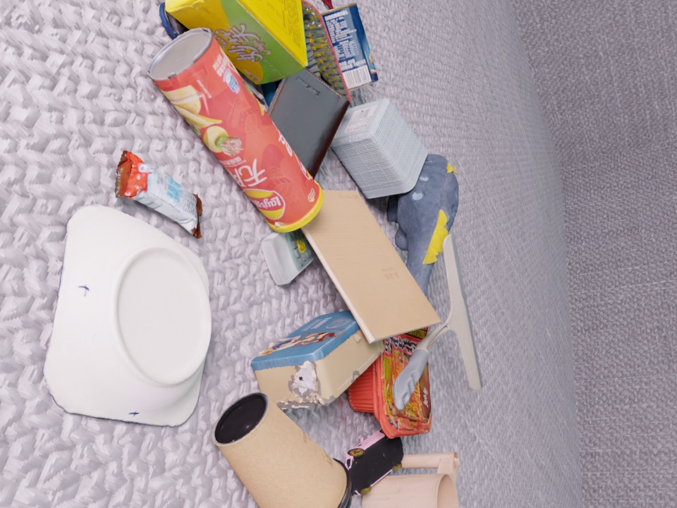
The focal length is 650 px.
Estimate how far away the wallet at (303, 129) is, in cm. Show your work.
Edges: (343, 96), (307, 171)
Real size ≈ 9.6 cm
Size in the image = √((343 - 307)² + (171 - 96)²) = 83 px
Depth = focal length · real size / size in the image = 650 · 9.6 / 83 = 75.2 cm
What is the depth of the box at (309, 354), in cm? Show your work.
Edges: (280, 408), (382, 340)
Real size ≈ 13.5 cm
Size in the image = √((382 - 280)² + (408 - 340)²) = 123 px
Depth = focal length · real size / size in the image = 650 · 13.5 / 123 = 71.3 cm
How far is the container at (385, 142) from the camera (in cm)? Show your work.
Edges: (350, 108), (409, 191)
Real size ≈ 14.6 cm
Size in the image = √((409 - 350)² + (191 - 108)²) = 102 px
Depth = focal length · real size / size in the image = 650 · 14.6 / 102 = 93.0 cm
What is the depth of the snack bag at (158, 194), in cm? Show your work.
Edges: (116, 170), (201, 214)
Real size ≈ 8.3 cm
Size in the image = √((201 - 116)² + (214 - 170)²) = 96 px
Depth = focal length · real size / size in the image = 650 · 8.3 / 96 = 56.2 cm
